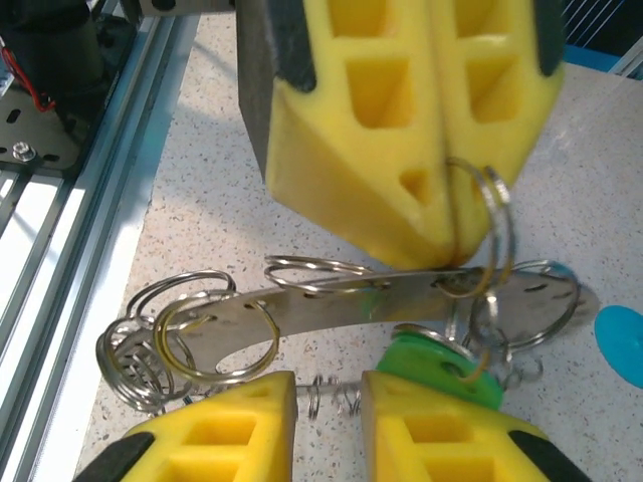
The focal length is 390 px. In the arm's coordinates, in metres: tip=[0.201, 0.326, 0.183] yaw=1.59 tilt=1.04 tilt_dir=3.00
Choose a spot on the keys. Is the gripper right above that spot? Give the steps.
Keys: pixel (431, 365)
Where the gripper would land: (252, 450)
Gap right in the picture ≈ 0.019 m
Gap up in the picture ≈ 0.004 m
Picture right, in the arm's axes = (cos(yaw), sin(yaw)) = (cos(1.59), sin(1.59)) = (-0.019, 1.000)
Picture up, in the arm's axes = (-sin(yaw), cos(yaw)) = (-1.000, -0.019)
Move = gap right × picture right + gap up × picture up = 0.019 × (-0.019, 1.000) + 0.004 × (-1.000, -0.019) = (-0.004, 0.019) m
Goal = tip + move = (0.201, 0.326) + (-0.004, 0.019) = (0.197, 0.345) m
Distance to move = √((-0.004)² + 0.019²) = 0.019 m
Lined up (within 0.02 m)? 0.019 < 0.02, so yes
